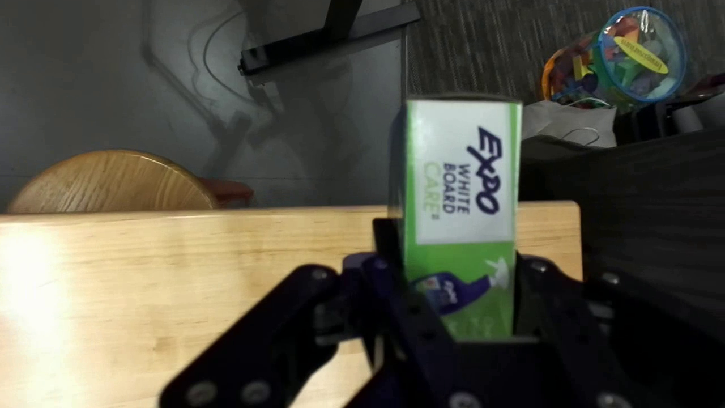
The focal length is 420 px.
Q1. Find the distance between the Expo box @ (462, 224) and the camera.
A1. 13.1 cm.

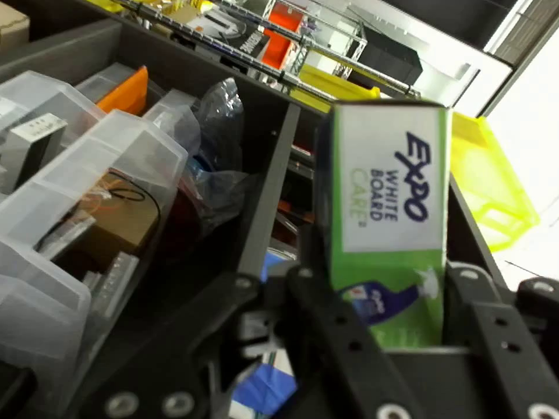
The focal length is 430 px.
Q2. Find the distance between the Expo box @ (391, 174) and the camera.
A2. 12.5 cm.

